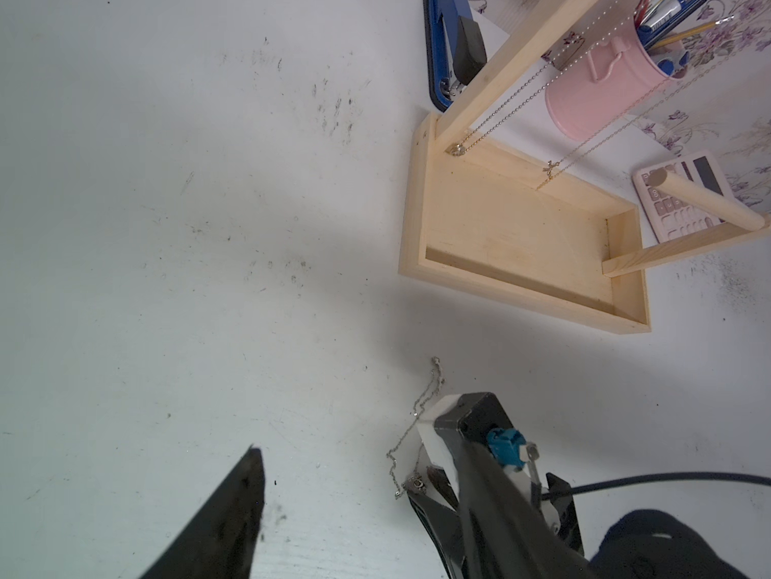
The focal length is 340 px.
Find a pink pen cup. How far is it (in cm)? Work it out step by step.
Location: (603, 84)
Endpoints: (588, 53), (630, 108)
Apparent size = √((630 − 588)² + (108 − 53)²) = 69 px
True size ≈ 8.0 cm
Distance = focal length × true size / apparent size = 340 × 8.0 / 69 = 39.4 cm
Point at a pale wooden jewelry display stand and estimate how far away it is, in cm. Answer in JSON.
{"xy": [545, 250], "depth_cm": 39.9}
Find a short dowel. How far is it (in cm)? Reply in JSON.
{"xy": [732, 212], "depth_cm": 28.9}
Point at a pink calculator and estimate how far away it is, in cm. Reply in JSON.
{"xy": [677, 218], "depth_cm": 49.4}
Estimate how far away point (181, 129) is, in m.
0.278
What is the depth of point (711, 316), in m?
0.501
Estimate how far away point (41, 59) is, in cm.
25.2
